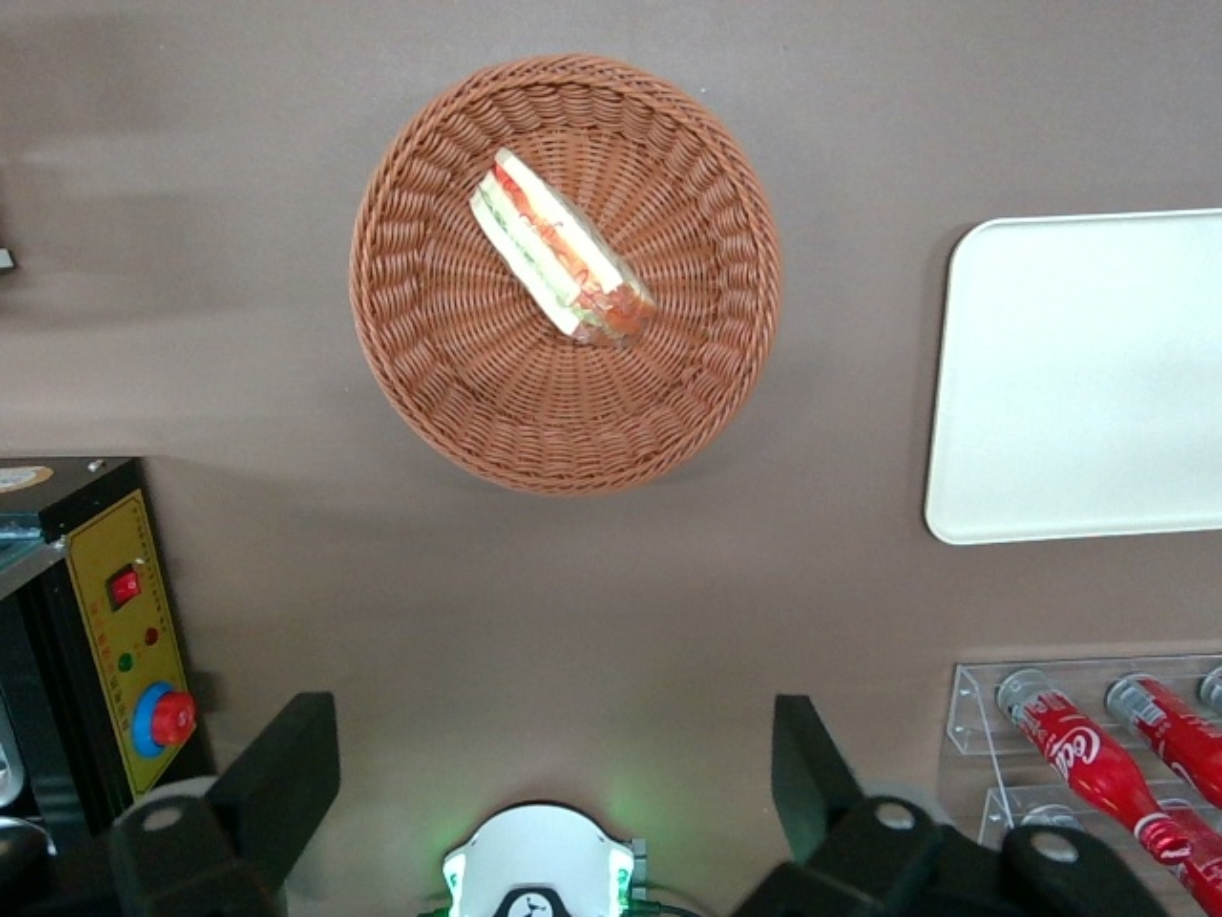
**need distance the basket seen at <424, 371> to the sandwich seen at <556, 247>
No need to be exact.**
16 cm

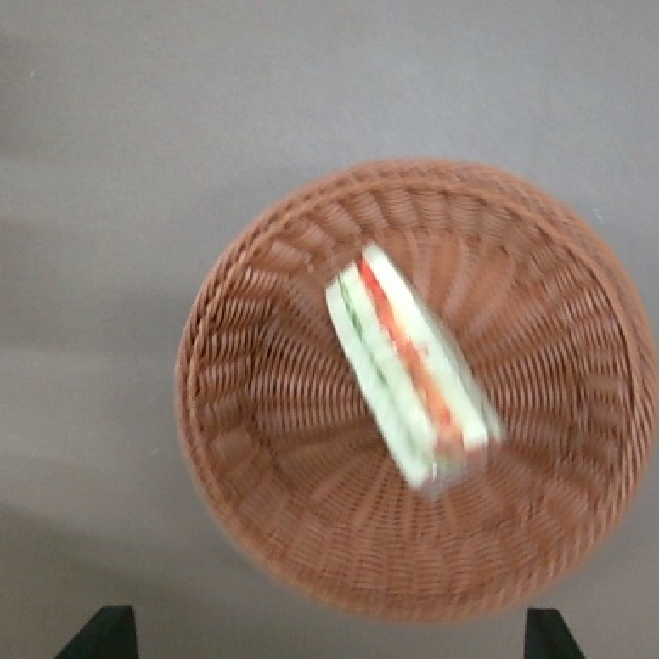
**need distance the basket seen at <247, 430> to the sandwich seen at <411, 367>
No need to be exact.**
15 cm

